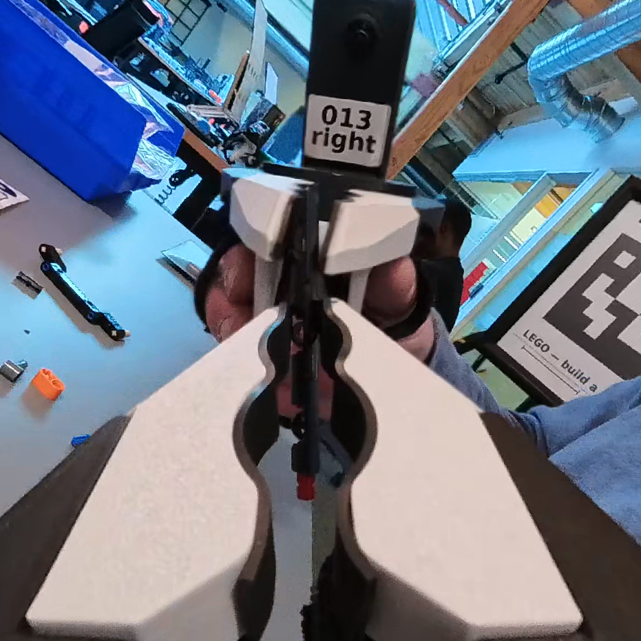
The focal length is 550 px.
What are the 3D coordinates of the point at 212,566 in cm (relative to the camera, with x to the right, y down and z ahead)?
(-1.4, 3.1, 6.7)

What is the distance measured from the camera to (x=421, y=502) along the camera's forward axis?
0.251 feet

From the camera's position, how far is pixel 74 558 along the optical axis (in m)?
0.067

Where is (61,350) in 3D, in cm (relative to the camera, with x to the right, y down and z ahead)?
(-14.8, 1.9, 31.2)

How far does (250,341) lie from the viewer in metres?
0.114

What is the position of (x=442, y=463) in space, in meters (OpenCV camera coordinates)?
(0.019, 0.022, 0.084)

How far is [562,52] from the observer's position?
12.946 ft

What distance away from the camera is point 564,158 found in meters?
5.105

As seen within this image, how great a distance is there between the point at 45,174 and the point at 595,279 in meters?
0.686

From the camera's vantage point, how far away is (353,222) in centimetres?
15.8

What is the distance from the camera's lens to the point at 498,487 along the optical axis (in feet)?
0.260

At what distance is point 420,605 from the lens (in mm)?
63

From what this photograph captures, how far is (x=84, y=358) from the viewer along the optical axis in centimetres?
32.1
